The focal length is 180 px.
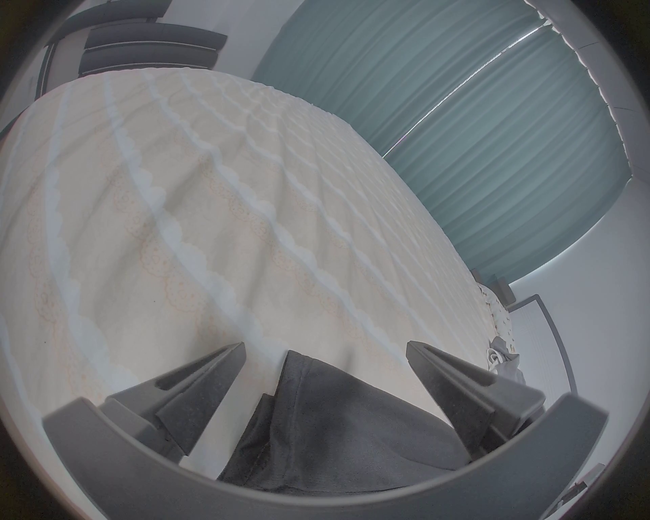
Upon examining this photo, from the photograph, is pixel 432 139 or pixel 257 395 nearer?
pixel 257 395

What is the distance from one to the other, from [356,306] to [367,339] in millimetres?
34

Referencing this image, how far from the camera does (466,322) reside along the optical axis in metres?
0.411

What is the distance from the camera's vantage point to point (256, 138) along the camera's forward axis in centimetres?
21.3

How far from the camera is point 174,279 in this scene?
0.281 feet

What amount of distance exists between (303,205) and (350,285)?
0.343ft

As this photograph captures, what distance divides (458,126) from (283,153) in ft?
4.855

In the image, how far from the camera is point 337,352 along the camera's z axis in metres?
0.131

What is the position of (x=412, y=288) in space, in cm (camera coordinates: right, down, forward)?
(14.5, 4.8, 26.9)

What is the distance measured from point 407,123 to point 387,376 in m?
1.552

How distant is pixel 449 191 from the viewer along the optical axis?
1166mm

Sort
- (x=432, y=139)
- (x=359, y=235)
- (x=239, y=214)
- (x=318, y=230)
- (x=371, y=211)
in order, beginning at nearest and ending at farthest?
(x=239, y=214), (x=318, y=230), (x=359, y=235), (x=371, y=211), (x=432, y=139)

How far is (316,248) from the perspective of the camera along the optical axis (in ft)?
0.575

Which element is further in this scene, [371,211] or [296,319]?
[371,211]

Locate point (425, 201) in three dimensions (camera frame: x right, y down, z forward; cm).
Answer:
(83.8, -48.9, 129.5)

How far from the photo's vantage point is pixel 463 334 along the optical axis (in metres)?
0.352

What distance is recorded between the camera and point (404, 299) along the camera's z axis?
0.236 metres

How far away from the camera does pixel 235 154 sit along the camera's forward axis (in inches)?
6.66

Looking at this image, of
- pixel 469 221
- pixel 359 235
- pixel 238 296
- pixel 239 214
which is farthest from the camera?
pixel 469 221

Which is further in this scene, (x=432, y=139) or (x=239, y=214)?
(x=432, y=139)

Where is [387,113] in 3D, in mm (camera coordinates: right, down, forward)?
(482, -1119, 1048)

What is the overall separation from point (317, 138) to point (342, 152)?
0.085 meters

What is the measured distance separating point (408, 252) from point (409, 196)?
21.83 inches
